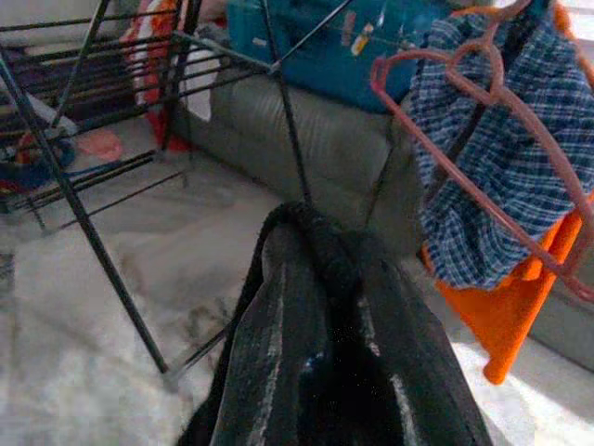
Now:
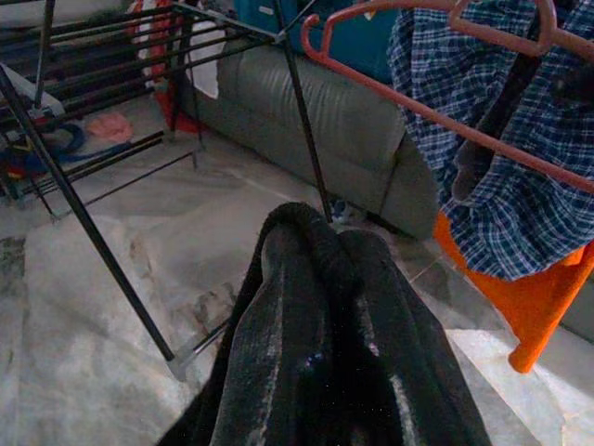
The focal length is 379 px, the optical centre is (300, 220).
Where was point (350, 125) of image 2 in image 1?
[337, 150]
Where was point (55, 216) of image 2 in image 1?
[46, 231]
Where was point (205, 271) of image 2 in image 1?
[196, 287]
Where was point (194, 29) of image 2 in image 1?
[190, 58]
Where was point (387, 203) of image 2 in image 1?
[370, 223]
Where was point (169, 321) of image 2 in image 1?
[160, 335]
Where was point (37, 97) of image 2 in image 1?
[56, 118]
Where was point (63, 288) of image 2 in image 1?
[54, 303]
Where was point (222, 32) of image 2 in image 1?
[217, 61]
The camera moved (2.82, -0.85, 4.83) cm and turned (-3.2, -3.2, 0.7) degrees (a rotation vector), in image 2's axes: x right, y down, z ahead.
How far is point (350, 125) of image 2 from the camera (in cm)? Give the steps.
Same point in image 1: (337, 150)
Lens distortion: small
Corrected for the turn = (337, 150) rotated by (3.2, 3.2, -0.7) degrees = (358, 127)
Parallax in x = 358 - 350 = 8 px, too small to triangulate
Estimated depth ≈ 94.2 cm
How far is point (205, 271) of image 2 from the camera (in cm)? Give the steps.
Same point in image 1: (196, 287)
Lens distortion: small
Corrected for the turn = (196, 287) rotated by (3.2, 3.2, -0.7) degrees = (220, 266)
Parallax in x = 220 - 205 = 15 px
Pixels from centre = 220 - 300 = -80 px
Depth = (focal length · move right - pixels from centre · move ahead) / parallax = (379 · 2.82 - (-80) · 4.83) / 15 = (1068.78 - (-386.4)) / 15 = 1455.18 / 15 = 97.0 cm
